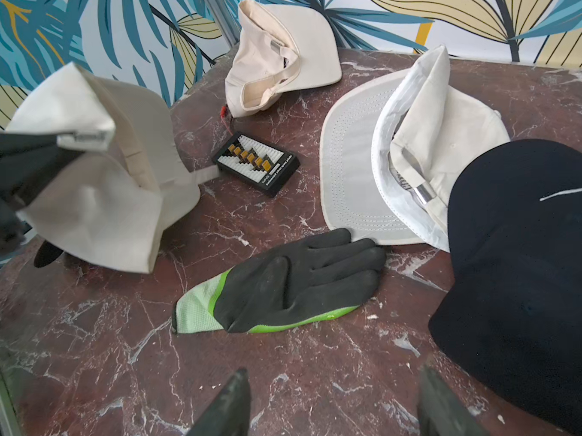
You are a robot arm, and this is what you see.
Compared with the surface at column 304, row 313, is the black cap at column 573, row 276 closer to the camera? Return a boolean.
true

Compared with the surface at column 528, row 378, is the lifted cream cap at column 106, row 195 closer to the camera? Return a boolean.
false

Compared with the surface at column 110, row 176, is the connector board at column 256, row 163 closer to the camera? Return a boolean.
false

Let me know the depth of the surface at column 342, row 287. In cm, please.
From the lens, the surface at column 342, row 287 is about 29.1 cm away.

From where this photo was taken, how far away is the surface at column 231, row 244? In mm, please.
The estimated depth of the surface at column 231, row 244 from the camera is 407 mm.

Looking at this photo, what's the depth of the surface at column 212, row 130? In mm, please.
The surface at column 212, row 130 is at a depth of 579 mm.

